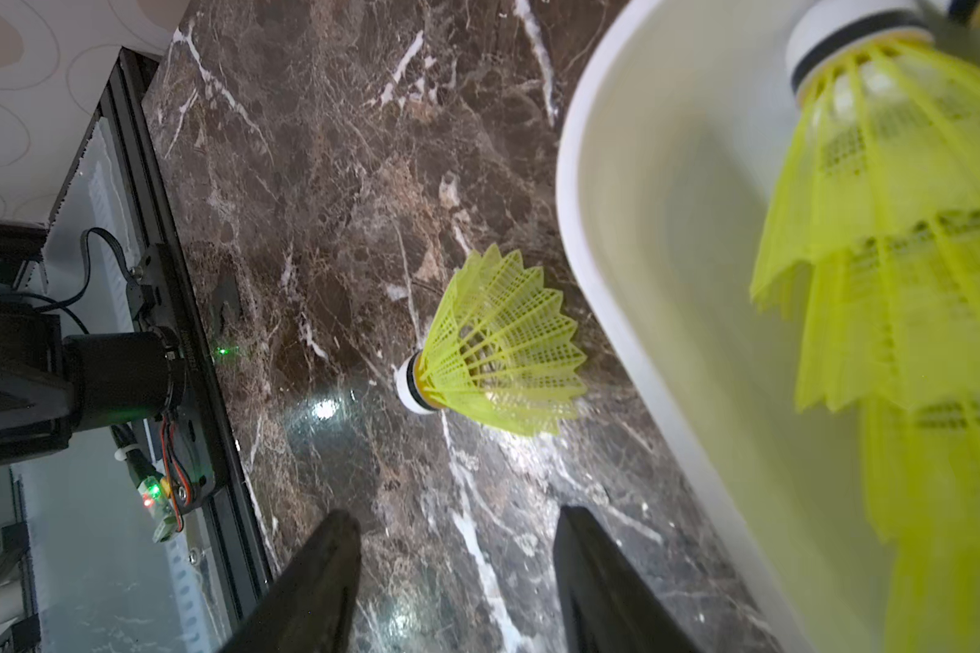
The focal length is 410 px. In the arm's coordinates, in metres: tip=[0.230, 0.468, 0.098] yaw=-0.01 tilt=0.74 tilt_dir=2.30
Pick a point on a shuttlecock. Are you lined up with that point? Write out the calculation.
Shuttlecock: at (917, 136)
Where the gripper would land if lowered vertically: (568, 442)
Gap right in the picture ≈ 0.089 m
Gap up in the picture ≈ 0.083 m
Picture right, in the arm's axes = (cos(yaw), sin(yaw)) = (cos(-0.01), sin(-0.01)) = (1.000, -0.010)
Picture up, in the arm's axes = (-sin(yaw), cos(yaw)) = (0.010, 1.000)
Move = gap right × picture right + gap up × picture up = 0.089 × (1.000, -0.010) + 0.083 × (0.010, 1.000) = (0.090, 0.082) m
Goal = tip + move = (0.230, 0.468) + (0.090, 0.082) = (0.320, 0.550) m
Distance to move = √(0.090² + 0.082²) = 0.122 m
Lined up (within 0.02 m)? 0.122 ≥ 0.02, so no
